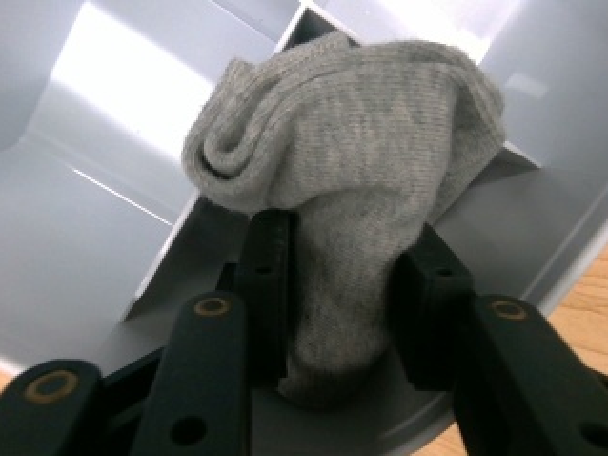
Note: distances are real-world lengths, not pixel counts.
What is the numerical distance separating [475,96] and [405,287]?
35 mm

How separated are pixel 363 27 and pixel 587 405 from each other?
0.383ft

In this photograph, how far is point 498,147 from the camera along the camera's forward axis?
78mm

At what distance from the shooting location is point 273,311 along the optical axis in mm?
68

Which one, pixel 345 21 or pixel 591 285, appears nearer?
pixel 345 21

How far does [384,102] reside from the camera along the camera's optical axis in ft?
0.24

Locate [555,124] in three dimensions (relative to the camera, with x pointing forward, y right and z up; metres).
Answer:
(0.092, 0.056, 0.023)

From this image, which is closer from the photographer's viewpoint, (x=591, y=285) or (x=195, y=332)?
(x=195, y=332)

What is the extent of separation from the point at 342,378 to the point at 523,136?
0.07m

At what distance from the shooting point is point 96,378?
0.177ft

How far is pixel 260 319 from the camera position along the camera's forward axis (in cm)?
6.8

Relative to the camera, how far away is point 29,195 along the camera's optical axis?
0.366 ft

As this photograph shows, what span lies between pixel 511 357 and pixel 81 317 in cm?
8.0

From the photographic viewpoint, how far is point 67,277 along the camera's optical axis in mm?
94

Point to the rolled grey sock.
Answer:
(345, 163)

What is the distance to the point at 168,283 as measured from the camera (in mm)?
114

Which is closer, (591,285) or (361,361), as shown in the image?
(361,361)

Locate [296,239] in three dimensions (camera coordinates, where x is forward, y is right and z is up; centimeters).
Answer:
(8.7, -0.2, -0.2)
